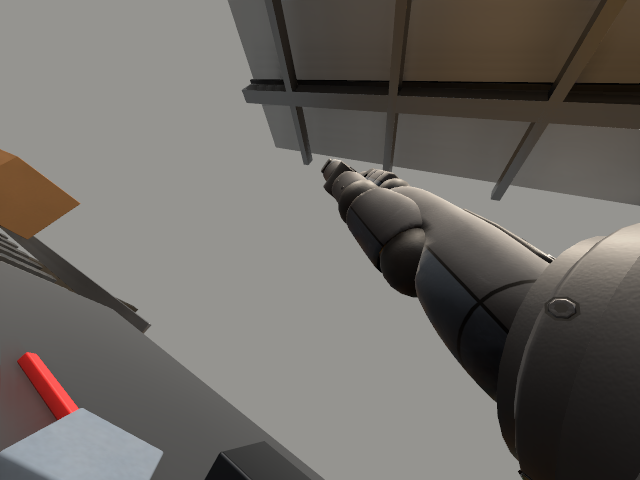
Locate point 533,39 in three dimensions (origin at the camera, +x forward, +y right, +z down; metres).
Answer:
(2.813, 2.662, -2.500)

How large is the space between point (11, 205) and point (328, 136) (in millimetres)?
5133

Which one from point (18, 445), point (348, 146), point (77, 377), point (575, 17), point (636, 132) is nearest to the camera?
point (18, 445)

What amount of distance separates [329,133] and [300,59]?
1.463m

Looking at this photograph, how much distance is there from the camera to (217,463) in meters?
0.155

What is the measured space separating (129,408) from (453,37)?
4650 millimetres

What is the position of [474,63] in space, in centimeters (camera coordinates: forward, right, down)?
(322.0, 220.5, -251.9)

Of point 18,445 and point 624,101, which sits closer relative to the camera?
point 18,445

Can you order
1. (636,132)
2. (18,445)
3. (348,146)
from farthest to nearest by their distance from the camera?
(348,146) → (636,132) → (18,445)

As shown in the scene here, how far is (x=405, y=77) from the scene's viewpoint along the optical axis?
3.727 meters

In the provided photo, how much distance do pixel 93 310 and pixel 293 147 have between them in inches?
236.88

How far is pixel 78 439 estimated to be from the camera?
158 millimetres

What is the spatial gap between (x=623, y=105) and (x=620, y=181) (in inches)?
62.23

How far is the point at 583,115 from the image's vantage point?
9.027 feet

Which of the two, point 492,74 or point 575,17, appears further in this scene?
point 492,74

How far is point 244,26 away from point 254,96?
1141 mm

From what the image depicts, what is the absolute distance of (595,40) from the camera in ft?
7.596

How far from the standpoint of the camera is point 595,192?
3.683 m

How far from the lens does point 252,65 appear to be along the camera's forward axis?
484.6 centimetres

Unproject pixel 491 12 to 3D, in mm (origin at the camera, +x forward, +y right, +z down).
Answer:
(2809, 2135, -2833)

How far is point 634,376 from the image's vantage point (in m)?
0.025

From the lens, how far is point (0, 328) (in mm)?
314

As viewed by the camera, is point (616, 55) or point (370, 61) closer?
point (616, 55)
